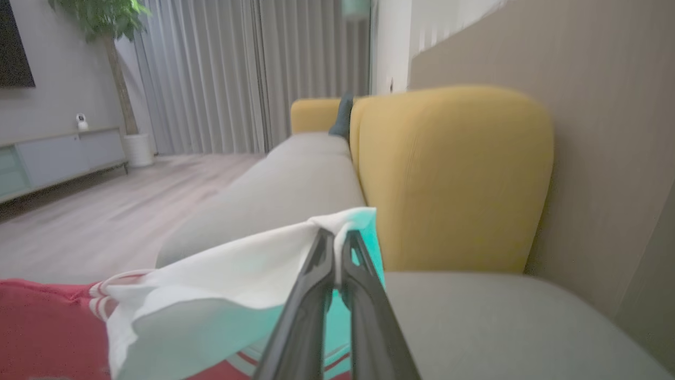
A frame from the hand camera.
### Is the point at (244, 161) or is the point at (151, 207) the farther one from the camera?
I think the point at (244, 161).

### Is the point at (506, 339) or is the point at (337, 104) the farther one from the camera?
I think the point at (337, 104).

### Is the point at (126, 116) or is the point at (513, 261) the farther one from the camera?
I think the point at (126, 116).

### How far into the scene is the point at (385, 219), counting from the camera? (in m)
Looks like 0.64 m.

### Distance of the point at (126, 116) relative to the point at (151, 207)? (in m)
My estimate is 1.92 m.

